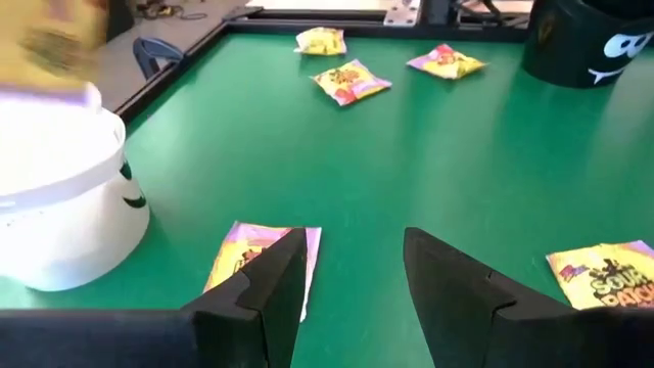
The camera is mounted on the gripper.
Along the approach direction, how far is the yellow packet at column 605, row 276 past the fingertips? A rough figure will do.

4 inches in the pointing direction.

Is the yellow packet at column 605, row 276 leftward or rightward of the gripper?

Looks like right.

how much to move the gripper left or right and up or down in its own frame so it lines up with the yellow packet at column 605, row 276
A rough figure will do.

Go 7 inches right and 3 inches down.

